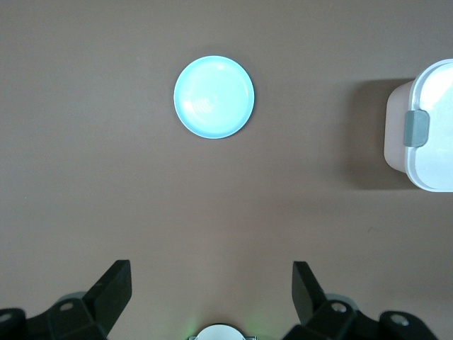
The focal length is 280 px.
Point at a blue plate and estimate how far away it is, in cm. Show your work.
Position in the image: (214, 95)
Endpoints: (213, 56), (213, 138)
Span in pixels = 138 - 56 = 82 px
Actual span ≈ 18.5 cm
Depth = focal length * actual span / span in pixels = 280 * 18.5 / 82 = 63.2 cm
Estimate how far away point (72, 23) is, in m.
0.632
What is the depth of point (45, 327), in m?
0.099
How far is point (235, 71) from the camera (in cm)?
62.3
